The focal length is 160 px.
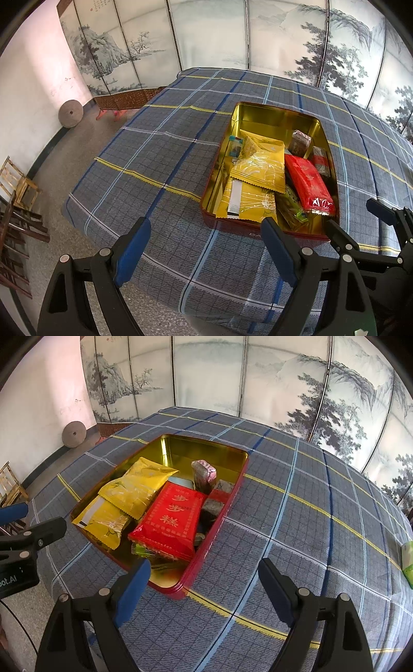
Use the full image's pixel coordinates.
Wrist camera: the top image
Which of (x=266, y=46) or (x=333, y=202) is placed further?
(x=266, y=46)

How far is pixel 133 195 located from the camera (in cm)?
24.7

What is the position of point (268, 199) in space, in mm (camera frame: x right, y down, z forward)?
(74, 28, 177)

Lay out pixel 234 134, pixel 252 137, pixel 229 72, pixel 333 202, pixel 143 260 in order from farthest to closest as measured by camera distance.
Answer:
1. pixel 229 72
2. pixel 234 134
3. pixel 252 137
4. pixel 143 260
5. pixel 333 202

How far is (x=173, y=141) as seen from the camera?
1.018 ft

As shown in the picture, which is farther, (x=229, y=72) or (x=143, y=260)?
(x=229, y=72)

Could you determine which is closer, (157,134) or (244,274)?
(244,274)

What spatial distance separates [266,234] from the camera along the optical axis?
9.6 cm

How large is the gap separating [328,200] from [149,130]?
368 mm

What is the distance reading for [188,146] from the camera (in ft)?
0.981

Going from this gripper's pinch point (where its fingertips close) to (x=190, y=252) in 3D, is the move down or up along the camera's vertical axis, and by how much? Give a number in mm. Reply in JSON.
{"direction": "down", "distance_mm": 64}

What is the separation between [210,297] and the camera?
5.74 inches

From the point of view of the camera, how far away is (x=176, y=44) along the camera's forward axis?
0.836m

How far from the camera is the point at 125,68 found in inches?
43.81

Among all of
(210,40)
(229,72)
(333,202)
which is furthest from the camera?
(210,40)

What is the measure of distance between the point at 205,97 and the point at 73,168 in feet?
5.513

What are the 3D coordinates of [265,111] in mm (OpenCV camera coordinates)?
(119, -128, 286)

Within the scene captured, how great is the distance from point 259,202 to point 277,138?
17.4 centimetres

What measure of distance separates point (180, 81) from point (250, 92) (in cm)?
26.6

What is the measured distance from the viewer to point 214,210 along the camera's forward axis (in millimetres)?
214

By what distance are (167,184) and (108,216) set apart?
0.391 ft

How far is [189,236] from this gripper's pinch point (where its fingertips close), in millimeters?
87

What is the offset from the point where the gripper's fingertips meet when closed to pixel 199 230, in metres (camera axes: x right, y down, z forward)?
(-0.008, 0.039, 0.074)

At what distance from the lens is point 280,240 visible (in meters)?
0.078

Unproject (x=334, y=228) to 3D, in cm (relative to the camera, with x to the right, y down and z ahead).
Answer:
(12.5, 5.1, 11.0)

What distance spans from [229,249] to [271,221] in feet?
0.362

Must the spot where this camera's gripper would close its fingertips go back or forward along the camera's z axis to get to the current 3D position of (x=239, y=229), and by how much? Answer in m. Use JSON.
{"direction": "forward", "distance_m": 0.042}
